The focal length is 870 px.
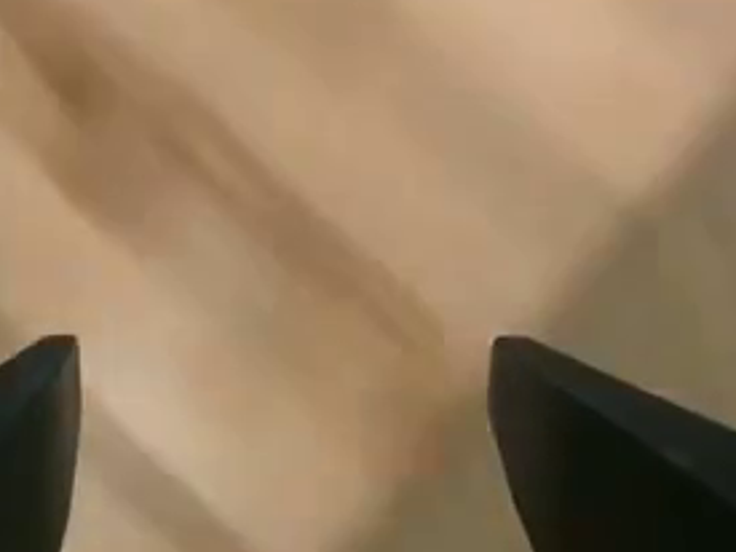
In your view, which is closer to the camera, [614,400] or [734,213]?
[614,400]

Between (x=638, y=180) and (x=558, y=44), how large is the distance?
0.053 metres

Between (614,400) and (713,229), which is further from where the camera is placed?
(713,229)

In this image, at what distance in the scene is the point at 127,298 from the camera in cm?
29.0

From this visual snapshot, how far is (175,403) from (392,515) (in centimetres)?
8.0

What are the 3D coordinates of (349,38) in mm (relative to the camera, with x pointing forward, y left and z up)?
(298, 7, 82)

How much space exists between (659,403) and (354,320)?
20.7 centimetres

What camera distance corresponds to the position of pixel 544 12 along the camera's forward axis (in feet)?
0.997

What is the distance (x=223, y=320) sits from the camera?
0.293 metres

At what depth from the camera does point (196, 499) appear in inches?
11.43

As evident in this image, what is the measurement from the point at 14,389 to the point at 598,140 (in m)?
0.249

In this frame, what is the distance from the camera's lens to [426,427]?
0.291m

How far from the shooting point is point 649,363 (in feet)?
0.965

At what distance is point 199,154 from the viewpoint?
0.293 m

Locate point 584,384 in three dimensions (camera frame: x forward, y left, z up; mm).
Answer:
(95, -22, -11)

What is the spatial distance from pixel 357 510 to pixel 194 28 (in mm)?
172

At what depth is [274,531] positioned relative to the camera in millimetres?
291

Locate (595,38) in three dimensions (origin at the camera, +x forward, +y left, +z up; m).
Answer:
(0.305, -0.075, 0.081)

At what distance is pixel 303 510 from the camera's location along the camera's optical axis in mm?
292

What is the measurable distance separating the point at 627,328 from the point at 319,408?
10.2 cm
